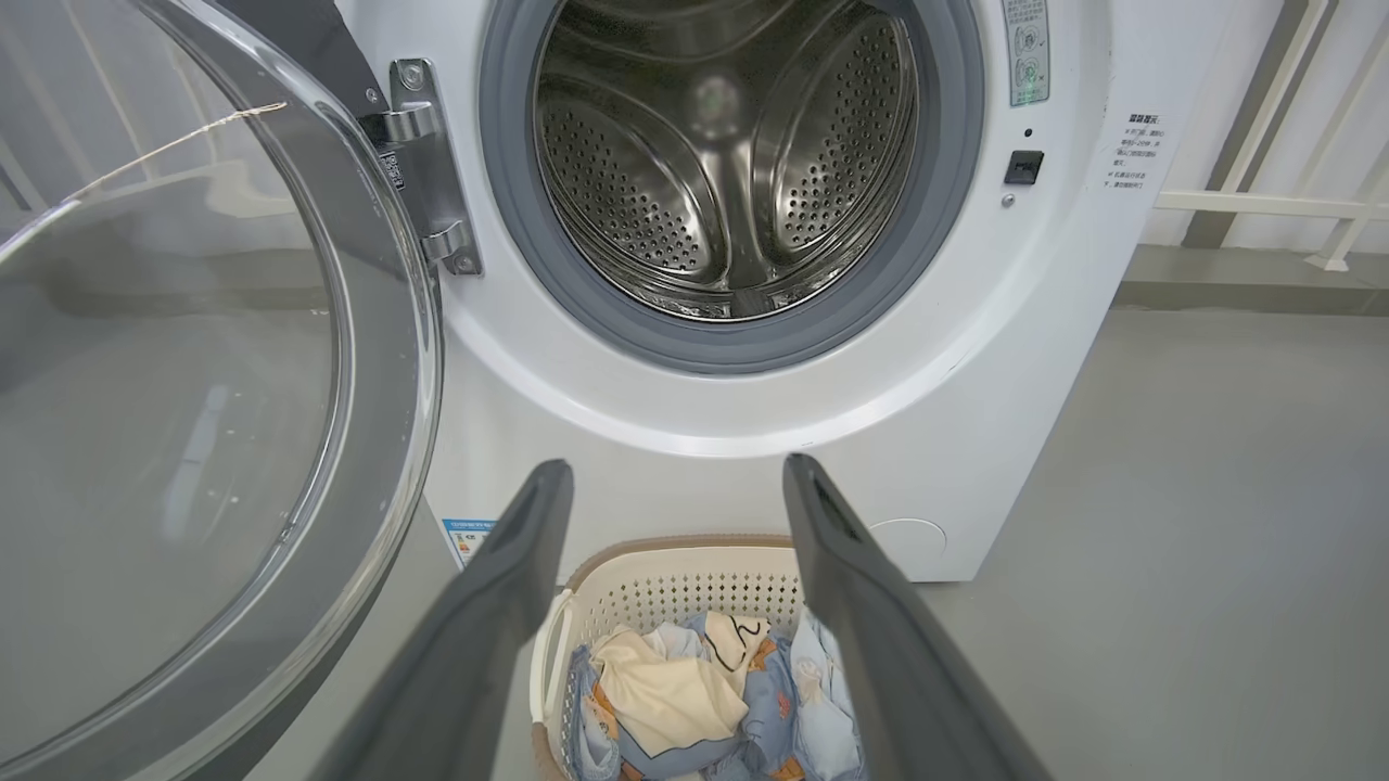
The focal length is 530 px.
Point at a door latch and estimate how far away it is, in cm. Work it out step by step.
Pixel: (407, 131)
Edge pixels: (390, 68), (438, 264)
Span in pixels = sqrt((438 - 390)^2 + (264 - 68)^2) = 202 px
Actual span: about 11.4 cm
Depth = focal length * actual span / span in pixels = 530 * 11.4 / 202 = 29.9 cm
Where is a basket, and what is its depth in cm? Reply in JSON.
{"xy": [653, 581], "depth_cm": 49.8}
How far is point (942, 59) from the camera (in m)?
0.305
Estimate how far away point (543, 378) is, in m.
0.433
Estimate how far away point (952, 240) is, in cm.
37.0
